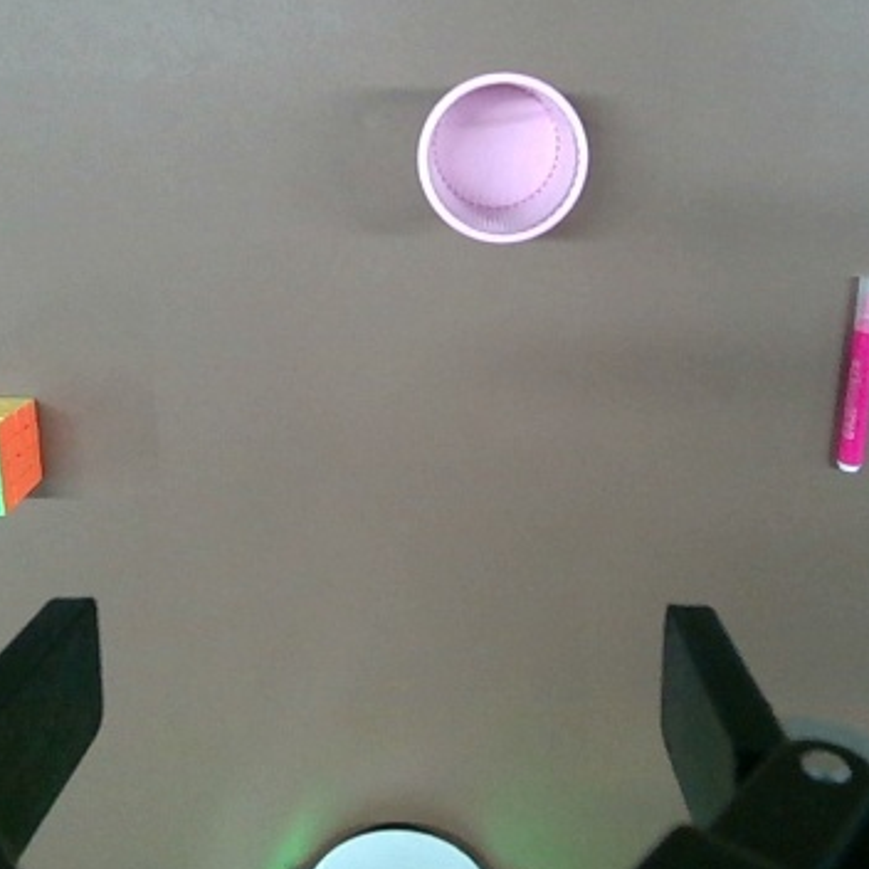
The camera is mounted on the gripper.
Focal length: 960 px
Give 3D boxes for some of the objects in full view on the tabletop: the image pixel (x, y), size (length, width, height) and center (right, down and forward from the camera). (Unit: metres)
pink cup: [502, 159], [0.094, 0.090, 0.073], [0.037, -0.163, 0.546] m

